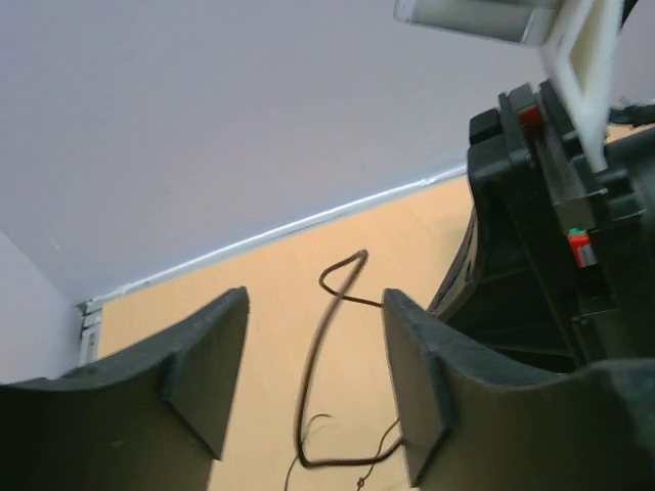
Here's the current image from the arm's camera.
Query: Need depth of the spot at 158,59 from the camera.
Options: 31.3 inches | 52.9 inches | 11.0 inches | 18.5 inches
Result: 18.5 inches
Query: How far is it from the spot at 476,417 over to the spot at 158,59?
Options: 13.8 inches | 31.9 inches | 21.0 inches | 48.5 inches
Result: 21.0 inches
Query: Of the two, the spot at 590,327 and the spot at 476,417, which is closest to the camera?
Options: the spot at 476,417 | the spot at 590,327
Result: the spot at 476,417
